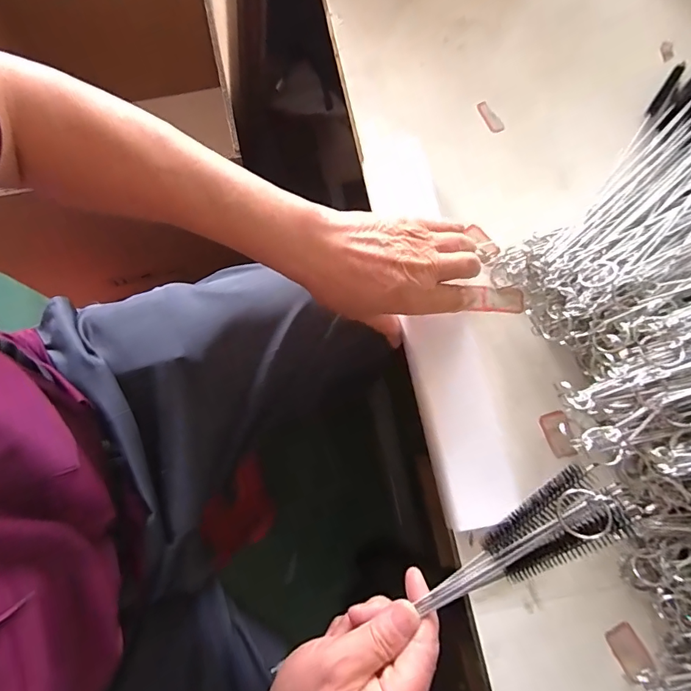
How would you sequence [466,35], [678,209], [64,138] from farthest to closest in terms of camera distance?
[466,35], [678,209], [64,138]

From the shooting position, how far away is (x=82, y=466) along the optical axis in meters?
0.270

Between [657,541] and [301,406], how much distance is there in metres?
0.292

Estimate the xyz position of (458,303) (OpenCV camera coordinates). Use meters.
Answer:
(0.083, -0.034, 0.348)

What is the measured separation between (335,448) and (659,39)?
0.638 metres

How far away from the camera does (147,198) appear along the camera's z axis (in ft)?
0.942

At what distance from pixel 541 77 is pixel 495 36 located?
0.064m

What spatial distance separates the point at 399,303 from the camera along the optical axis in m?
0.338

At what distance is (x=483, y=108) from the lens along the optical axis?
1.451 ft

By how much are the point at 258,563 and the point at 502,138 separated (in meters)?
0.617

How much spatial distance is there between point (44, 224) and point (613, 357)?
62.8cm

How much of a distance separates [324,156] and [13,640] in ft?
3.103

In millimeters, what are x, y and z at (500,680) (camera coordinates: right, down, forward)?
(108, 242, 357)

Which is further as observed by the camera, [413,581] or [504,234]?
[504,234]

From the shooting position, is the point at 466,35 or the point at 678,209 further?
the point at 466,35

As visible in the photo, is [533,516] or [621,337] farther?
[621,337]

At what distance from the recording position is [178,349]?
39.0 cm

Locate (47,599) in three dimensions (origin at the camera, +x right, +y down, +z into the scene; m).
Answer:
(-0.161, 0.135, 0.227)

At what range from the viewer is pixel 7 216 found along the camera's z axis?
48.0 centimetres

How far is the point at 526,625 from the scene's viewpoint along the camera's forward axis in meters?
0.365

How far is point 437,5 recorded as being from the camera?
454 millimetres

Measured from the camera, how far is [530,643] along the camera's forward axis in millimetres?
365

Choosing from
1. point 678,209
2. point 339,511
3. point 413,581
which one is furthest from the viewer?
point 339,511
